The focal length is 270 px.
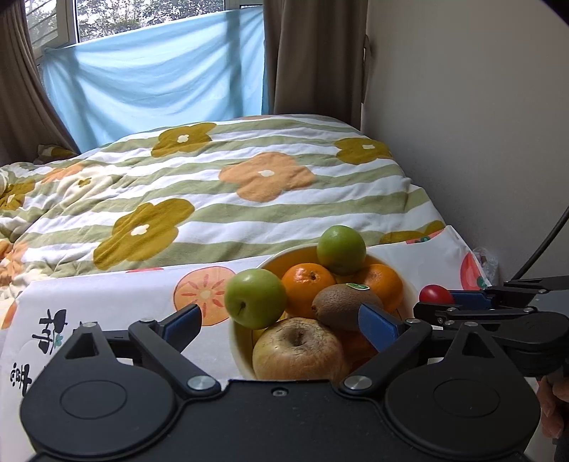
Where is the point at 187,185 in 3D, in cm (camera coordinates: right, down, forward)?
(-28.3, -18.7, 76.1)

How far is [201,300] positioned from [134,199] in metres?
0.626

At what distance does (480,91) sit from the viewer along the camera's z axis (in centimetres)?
52.8

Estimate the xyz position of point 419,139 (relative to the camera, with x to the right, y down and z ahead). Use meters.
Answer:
(0.563, -0.431, 0.901)

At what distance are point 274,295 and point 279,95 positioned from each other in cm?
128.7

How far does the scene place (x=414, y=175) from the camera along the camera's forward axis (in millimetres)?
988

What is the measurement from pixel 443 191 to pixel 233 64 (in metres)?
1.207

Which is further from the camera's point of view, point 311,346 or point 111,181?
point 111,181

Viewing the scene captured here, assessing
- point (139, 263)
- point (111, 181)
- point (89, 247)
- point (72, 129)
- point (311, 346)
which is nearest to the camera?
point (311, 346)

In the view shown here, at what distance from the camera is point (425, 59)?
696 mm

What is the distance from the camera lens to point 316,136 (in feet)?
3.281

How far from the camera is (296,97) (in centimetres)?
122.3

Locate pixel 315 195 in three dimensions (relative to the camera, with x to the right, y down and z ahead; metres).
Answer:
(0.101, -0.143, 0.735)

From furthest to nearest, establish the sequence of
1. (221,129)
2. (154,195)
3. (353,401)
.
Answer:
(221,129) → (154,195) → (353,401)

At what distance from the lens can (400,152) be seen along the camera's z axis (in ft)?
3.422

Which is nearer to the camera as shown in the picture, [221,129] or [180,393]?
[180,393]

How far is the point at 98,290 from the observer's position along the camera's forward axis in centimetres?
29.3

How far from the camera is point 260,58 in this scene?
1.179 metres

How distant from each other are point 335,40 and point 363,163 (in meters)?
0.771

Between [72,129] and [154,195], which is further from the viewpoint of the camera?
[72,129]

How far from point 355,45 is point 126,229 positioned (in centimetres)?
129.7

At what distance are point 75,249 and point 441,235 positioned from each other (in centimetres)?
86.5

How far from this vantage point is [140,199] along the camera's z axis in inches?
29.05
